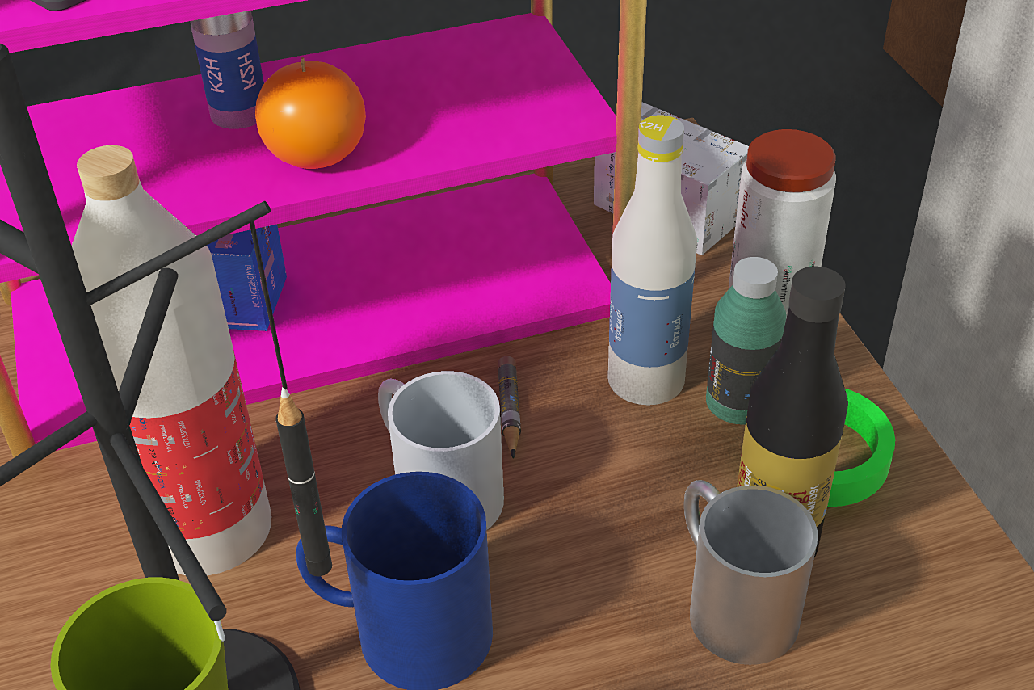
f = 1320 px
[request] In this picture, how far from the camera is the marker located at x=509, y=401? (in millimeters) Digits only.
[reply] 993
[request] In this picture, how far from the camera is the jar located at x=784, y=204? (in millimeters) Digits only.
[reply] 974
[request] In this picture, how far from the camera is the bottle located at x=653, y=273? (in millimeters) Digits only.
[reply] 918
